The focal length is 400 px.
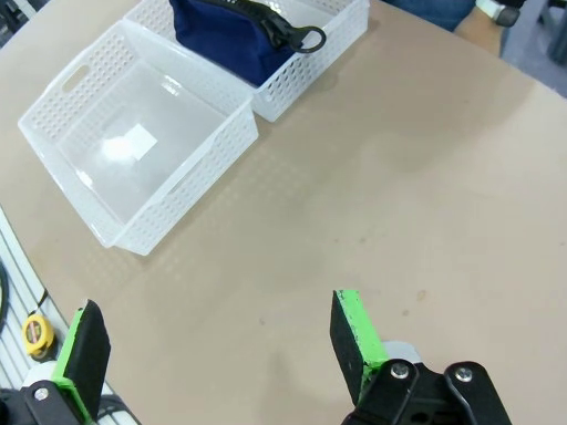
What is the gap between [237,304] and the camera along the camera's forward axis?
1.322 feet

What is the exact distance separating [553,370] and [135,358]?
42.7 cm

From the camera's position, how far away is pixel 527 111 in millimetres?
397

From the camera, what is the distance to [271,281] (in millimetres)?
406

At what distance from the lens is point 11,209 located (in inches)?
20.82

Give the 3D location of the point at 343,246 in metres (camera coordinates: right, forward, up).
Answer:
(0.061, 0.403, -0.034)

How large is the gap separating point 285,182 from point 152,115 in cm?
21.4

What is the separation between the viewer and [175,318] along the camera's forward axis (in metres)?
0.410

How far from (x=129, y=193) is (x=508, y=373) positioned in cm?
46.9

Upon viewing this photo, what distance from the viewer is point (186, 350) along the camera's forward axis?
0.393 meters

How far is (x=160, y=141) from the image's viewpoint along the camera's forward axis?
49.6 centimetres

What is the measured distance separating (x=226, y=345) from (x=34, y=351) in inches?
11.90

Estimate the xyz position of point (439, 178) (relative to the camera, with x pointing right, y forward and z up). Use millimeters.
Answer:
(164, 403, 35)

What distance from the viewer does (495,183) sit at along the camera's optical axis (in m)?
0.385

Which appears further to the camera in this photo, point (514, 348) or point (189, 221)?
point (189, 221)

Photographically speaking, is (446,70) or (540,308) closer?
(540,308)

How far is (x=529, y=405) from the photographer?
0.967 feet

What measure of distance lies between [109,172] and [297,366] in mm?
342

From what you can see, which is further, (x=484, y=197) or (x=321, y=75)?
(x=321, y=75)

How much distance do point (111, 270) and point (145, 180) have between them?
0.118 meters

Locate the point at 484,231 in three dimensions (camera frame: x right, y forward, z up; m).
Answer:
(0.201, 0.370, -0.019)
